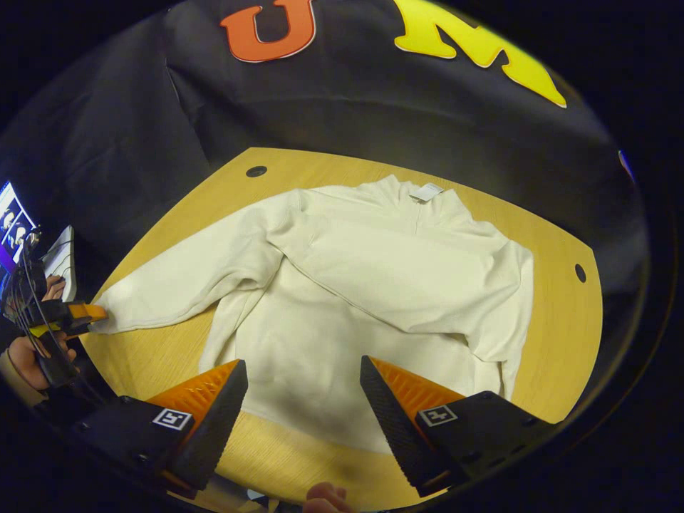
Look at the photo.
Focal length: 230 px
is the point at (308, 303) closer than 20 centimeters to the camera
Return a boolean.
False
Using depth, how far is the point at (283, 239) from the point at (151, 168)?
About 71.7 centimeters
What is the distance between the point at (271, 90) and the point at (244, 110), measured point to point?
About 13.7 centimeters
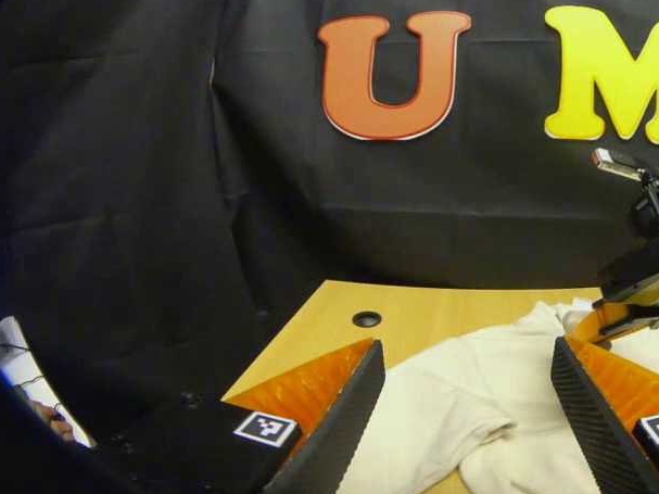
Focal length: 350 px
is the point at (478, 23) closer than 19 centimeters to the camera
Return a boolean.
False
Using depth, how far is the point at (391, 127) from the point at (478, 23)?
About 28.7 centimeters
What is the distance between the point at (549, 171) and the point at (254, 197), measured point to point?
About 64.5 centimeters
